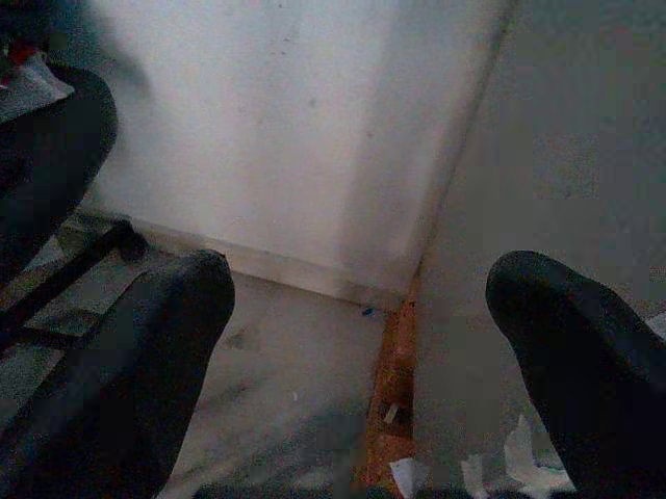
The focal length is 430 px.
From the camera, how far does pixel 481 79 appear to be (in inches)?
19.71

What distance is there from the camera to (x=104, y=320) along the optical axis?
68 millimetres

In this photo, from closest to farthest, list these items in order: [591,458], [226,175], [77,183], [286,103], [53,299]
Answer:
[591,458], [77,183], [286,103], [226,175], [53,299]

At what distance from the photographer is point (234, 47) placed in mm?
544

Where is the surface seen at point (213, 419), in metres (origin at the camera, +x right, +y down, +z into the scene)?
(-0.213, 0.296, 0.737)

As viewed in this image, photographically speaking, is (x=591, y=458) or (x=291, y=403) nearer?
(x=591, y=458)

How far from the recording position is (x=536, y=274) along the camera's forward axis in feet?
0.28

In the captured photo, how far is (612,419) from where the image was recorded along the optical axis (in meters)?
0.07

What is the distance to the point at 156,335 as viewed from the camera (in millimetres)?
67

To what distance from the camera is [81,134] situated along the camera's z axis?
50.2 centimetres

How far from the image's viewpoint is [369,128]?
0.59m

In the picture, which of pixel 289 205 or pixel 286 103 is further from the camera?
pixel 289 205

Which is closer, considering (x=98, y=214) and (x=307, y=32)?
(x=307, y=32)

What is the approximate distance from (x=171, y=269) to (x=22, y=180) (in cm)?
45.7

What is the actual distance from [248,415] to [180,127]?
1.645 feet

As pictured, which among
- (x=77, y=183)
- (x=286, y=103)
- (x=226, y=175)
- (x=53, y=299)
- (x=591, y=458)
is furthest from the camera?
(x=53, y=299)

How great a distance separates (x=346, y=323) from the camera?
87.7cm

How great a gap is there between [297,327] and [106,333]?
2.669ft

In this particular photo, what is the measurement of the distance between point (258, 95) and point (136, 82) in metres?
0.19

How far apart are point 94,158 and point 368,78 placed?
1.163 ft

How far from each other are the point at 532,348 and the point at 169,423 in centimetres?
7.2

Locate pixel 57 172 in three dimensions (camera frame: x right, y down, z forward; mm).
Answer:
(-307, -86, 465)

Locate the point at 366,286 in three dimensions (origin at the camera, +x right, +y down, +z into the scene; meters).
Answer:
(0.063, 0.074, 0.863)
